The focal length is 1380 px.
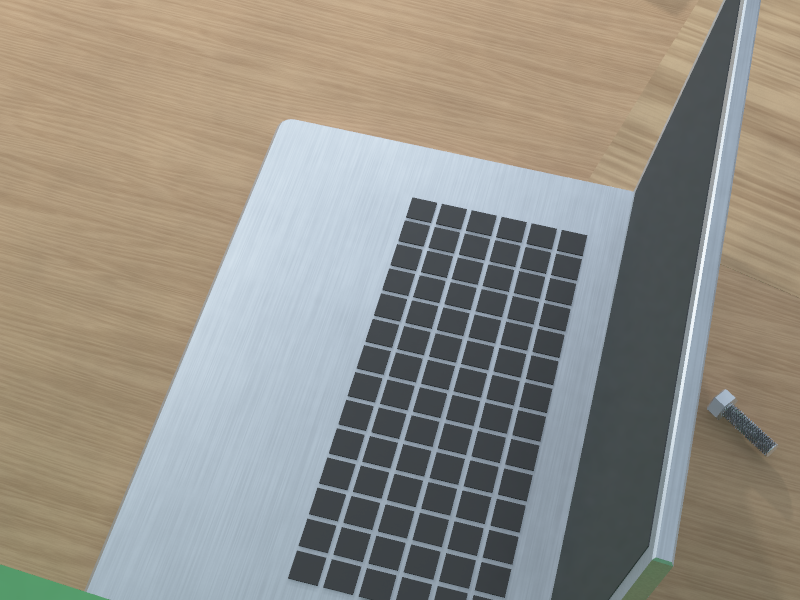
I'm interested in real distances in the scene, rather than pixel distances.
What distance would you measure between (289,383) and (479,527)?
0.450 feet

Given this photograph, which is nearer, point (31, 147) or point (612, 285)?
point (612, 285)

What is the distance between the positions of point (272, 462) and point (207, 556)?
0.064 metres

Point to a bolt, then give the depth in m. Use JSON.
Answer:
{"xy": [740, 421], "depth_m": 0.778}

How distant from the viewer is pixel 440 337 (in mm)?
802

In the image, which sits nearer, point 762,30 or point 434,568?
point 434,568

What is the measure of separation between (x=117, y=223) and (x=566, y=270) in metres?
0.279

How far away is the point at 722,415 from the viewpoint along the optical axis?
0.785m

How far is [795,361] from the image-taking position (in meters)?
0.815

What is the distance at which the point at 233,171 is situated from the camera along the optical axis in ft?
2.910

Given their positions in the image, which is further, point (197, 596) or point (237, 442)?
point (237, 442)

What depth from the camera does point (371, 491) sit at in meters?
0.744

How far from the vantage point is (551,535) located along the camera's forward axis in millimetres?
733

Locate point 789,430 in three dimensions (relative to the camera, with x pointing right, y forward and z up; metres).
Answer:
(0.222, 0.788, -0.075)

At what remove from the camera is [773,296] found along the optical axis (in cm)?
84.2

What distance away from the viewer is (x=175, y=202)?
87.1cm

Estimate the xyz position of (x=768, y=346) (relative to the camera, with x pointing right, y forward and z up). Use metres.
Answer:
(0.219, 0.821, -0.028)

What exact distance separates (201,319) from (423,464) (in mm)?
159
